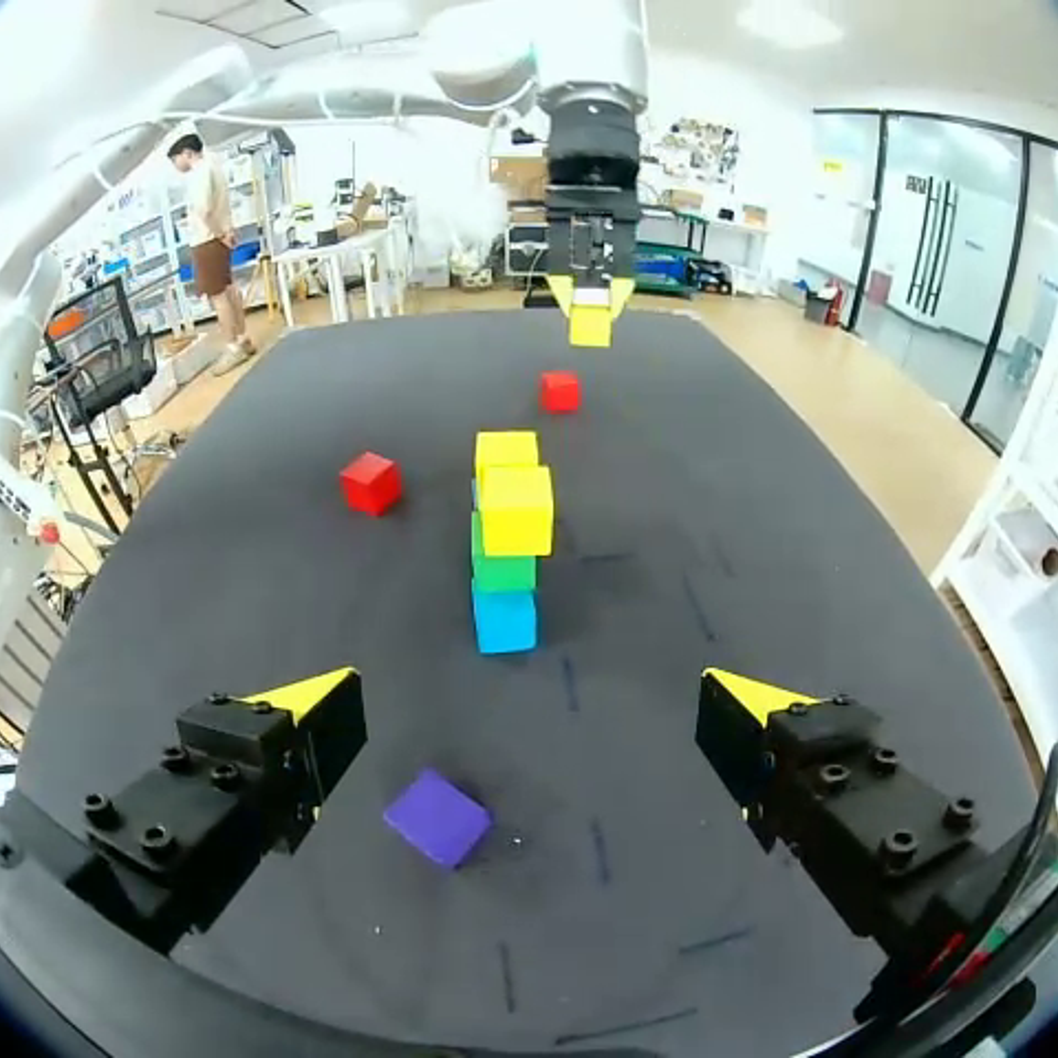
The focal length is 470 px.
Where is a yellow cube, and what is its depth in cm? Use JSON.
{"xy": [516, 494], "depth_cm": 20.1}
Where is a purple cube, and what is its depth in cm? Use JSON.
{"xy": [433, 814], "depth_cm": 14.8}
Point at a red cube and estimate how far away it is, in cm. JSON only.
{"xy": [369, 479], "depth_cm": 30.5}
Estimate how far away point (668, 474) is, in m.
0.366
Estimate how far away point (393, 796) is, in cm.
17.6
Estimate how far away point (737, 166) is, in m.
3.324
